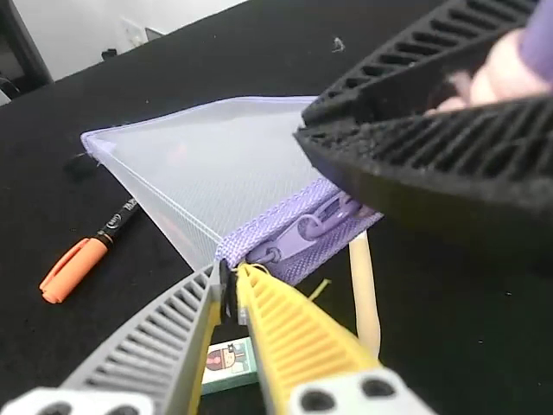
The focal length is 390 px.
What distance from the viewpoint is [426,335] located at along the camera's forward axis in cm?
19.5

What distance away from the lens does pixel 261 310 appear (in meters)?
0.102

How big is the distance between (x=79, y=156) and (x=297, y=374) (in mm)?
295

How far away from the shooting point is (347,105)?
0.081 m

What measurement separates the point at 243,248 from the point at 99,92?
0.322m

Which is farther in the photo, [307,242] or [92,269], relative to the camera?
[92,269]

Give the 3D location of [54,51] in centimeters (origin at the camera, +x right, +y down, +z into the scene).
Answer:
(-71.7, -51.3, 133.5)

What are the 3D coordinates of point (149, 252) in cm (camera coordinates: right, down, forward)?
(-7.3, 3.1, 24.6)

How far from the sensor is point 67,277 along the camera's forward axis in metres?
0.227

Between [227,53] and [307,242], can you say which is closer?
[307,242]

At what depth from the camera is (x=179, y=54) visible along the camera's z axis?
426mm

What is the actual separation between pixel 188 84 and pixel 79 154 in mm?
124

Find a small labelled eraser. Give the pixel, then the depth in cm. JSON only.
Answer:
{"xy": [226, 356], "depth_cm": 18.3}

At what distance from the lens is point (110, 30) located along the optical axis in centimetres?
148.8

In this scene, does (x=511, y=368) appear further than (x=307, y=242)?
Yes

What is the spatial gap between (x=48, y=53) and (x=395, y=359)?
1.497 metres

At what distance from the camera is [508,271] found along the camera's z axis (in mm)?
214

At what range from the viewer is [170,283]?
0.229 metres
